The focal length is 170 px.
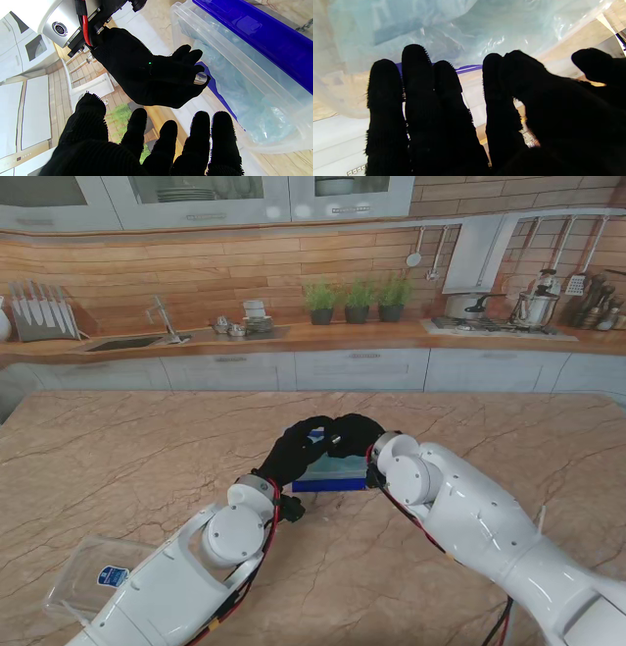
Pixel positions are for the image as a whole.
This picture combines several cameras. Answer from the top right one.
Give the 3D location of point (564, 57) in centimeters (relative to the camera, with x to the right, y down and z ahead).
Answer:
(38.0, -12.4, 66.7)

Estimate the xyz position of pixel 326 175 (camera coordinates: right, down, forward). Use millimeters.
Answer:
(-235, 144, 267)

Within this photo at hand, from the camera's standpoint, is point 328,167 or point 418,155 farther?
point 328,167

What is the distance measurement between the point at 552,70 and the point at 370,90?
2.213 ft

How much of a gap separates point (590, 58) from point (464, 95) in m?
0.333

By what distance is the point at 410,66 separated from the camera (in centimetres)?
9.7

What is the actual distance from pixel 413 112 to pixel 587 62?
0.400 ft

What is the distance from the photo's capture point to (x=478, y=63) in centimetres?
18.5

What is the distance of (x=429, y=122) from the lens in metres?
0.087

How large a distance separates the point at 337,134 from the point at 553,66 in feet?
2.276

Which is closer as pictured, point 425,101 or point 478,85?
point 425,101

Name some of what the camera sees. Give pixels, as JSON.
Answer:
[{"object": "crate wall", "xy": [317, 80]}]

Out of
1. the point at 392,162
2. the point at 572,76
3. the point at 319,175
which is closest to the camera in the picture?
the point at 392,162

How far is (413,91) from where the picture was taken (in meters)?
0.094

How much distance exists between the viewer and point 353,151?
29.2 centimetres

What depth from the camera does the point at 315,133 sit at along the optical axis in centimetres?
27.2

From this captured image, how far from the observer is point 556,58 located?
63.7cm

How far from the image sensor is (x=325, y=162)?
27.0 centimetres
